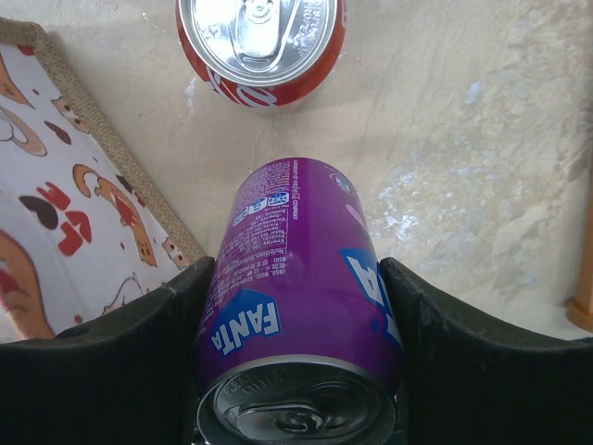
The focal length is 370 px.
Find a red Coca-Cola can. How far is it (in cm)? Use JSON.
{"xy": [262, 53], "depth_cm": 12.8}
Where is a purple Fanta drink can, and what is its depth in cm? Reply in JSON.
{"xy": [297, 347], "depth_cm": 8.5}
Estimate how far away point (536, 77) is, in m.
0.243
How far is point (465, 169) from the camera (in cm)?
25.8
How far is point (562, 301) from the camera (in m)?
0.289
